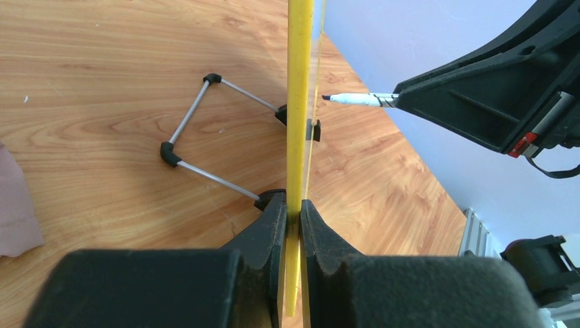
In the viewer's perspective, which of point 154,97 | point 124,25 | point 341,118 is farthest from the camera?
point 341,118

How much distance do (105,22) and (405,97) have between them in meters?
0.313

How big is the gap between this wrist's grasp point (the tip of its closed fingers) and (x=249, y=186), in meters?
0.169

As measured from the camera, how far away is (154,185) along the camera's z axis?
0.803 feet

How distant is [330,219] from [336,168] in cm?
9.9

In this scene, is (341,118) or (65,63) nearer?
(65,63)

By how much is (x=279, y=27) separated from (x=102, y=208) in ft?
1.692

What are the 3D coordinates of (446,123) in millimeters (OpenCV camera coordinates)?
(108, -31, 211)

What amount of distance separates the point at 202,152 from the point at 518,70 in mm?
265

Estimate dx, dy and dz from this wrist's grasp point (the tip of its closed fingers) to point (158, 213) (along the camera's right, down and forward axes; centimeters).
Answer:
(-10.8, 1.9, 8.4)

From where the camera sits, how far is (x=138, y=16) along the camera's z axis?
34.7 cm

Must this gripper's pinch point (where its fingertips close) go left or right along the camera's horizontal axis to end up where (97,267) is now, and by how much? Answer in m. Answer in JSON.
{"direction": "left", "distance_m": 0.021}

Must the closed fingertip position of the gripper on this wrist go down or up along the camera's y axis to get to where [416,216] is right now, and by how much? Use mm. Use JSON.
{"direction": "down", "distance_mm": 70}

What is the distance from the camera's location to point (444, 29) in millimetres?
688

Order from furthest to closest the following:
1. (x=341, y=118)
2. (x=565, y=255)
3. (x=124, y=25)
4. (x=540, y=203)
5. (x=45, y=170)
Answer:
(x=540, y=203) → (x=341, y=118) → (x=565, y=255) → (x=124, y=25) → (x=45, y=170)

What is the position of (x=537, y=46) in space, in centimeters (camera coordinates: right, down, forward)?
(14.5, -7.2, 17.4)

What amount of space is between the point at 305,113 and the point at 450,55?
0.746 m

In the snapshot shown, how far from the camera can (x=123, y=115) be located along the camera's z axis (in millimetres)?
262

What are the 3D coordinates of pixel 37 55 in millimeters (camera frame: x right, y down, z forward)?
(-213, -93, 241)

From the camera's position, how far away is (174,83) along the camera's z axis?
0.325 meters

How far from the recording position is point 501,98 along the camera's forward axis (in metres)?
0.195

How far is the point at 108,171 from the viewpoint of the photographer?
8.92 inches

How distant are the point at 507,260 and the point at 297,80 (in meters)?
0.514

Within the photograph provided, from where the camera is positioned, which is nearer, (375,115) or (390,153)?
(390,153)

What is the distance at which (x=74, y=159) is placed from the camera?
0.216m

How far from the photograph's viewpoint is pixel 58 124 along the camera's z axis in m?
0.221
